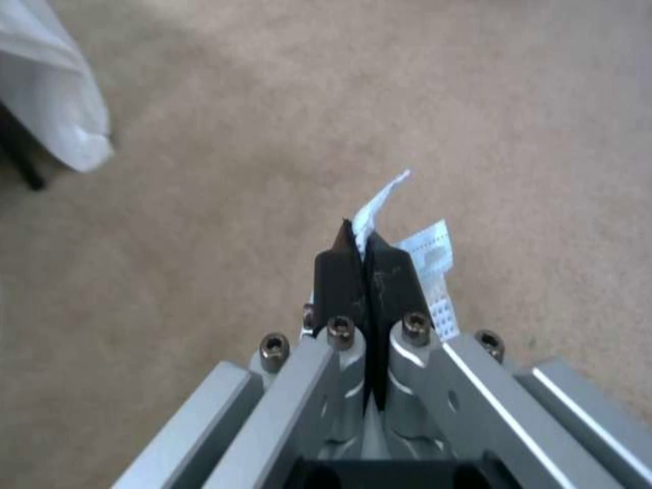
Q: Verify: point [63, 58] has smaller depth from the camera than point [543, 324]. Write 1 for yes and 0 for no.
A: 0
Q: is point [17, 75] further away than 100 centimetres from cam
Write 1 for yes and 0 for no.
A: 0
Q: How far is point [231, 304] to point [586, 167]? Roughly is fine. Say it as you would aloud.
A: eighty-one centimetres
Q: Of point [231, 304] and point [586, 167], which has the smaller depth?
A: point [231, 304]
